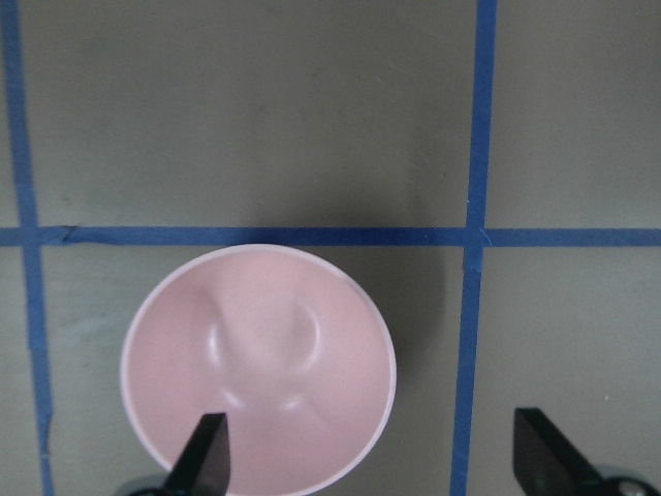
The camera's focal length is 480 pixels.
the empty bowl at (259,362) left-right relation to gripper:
left
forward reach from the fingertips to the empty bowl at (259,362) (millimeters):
98
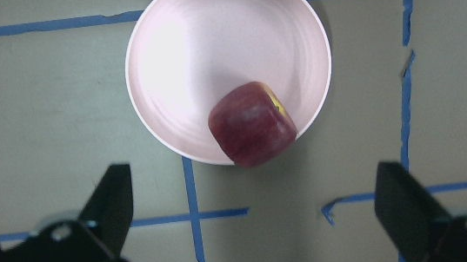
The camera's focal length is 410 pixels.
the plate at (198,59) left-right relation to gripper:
left
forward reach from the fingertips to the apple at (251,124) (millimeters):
188
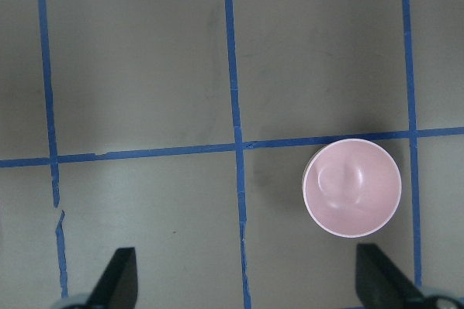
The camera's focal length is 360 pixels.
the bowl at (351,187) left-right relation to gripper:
right
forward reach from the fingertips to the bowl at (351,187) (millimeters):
313
